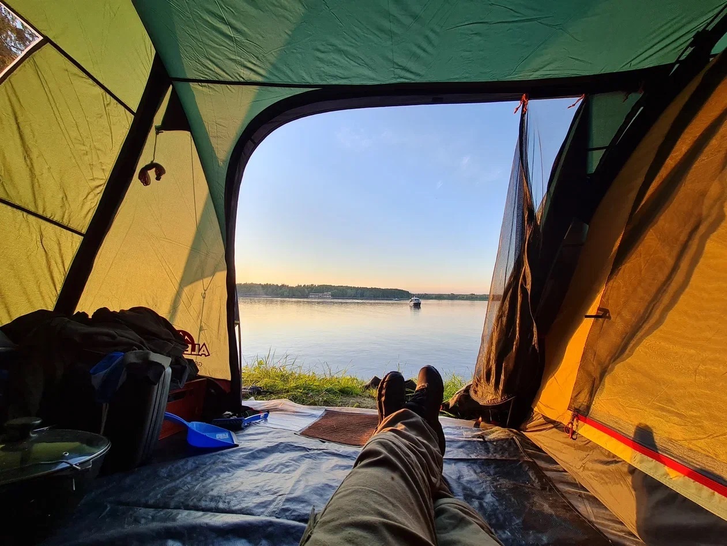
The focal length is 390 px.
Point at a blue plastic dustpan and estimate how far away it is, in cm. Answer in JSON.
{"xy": [204, 433], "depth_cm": 124.6}
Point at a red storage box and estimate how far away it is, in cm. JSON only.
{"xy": [184, 406], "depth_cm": 142.9}
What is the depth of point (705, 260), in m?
0.898
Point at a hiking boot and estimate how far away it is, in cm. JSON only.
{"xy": [429, 400], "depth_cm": 125.5}
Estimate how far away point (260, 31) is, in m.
1.139
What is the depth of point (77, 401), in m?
1.006
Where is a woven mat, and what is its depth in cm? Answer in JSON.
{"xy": [342, 427], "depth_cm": 150.1}
